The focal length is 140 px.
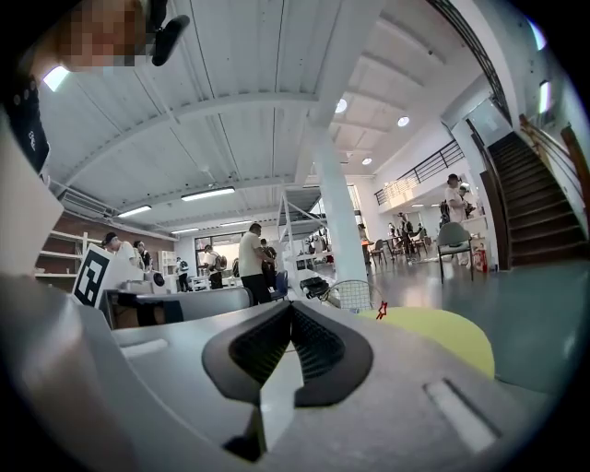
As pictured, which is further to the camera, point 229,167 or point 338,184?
point 229,167

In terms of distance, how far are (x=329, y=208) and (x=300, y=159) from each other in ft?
4.798

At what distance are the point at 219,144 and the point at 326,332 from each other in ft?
8.227

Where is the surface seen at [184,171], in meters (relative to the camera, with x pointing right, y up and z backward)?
(-2.070, 1.149, -2.132)

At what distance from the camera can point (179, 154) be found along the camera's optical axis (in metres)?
1.691

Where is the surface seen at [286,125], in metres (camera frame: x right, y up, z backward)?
(-0.105, 1.536, -1.721)

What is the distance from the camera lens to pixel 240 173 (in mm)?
2657

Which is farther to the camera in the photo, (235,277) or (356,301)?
(235,277)

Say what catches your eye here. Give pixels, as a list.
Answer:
- staircase [539, 207]
- tabletop [447, 339]
- red star [380, 312]

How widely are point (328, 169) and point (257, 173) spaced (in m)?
1.849

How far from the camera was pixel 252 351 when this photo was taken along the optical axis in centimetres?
7.0

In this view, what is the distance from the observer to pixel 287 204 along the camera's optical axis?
1.562 m

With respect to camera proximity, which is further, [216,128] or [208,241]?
[208,241]

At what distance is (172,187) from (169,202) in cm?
48.9

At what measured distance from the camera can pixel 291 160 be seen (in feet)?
8.385

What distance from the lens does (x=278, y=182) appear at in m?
3.035

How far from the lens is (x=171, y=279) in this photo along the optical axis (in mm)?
4410

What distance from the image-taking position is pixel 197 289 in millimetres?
3577
